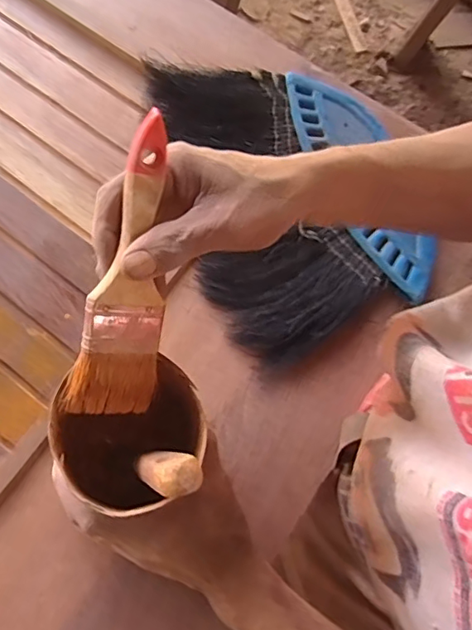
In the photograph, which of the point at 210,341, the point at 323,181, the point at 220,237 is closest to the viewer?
the point at 220,237

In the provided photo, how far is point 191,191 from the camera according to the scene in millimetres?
303

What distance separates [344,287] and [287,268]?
0.053 m

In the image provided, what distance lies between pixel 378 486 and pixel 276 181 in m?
0.208

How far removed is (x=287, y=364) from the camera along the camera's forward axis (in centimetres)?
48.7

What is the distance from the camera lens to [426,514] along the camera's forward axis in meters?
0.309

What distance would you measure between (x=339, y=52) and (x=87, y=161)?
1266 mm

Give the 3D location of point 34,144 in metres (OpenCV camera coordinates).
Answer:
(-0.212, -0.180, 0.493)

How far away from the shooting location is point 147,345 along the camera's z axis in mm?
320

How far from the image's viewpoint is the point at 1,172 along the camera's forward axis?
0.481m

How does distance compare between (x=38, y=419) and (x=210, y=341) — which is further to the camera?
(x=210, y=341)

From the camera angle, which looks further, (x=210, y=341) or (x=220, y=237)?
(x=210, y=341)

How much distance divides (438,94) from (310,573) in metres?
1.458

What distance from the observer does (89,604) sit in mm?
424

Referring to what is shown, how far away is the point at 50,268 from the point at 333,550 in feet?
1.221

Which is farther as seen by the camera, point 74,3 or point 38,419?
point 74,3

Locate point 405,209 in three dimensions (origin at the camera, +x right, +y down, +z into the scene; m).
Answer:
(0.109, -0.076, 0.383)

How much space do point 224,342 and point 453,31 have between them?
1548 millimetres

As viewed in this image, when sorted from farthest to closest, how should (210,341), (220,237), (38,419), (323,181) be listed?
(210,341) → (38,419) → (323,181) → (220,237)

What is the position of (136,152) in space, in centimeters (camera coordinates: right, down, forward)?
(-5.9, -9.4, 28.1)

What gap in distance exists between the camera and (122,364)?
1.037 feet

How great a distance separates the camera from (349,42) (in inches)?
60.54

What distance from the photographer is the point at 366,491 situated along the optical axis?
39.6 centimetres
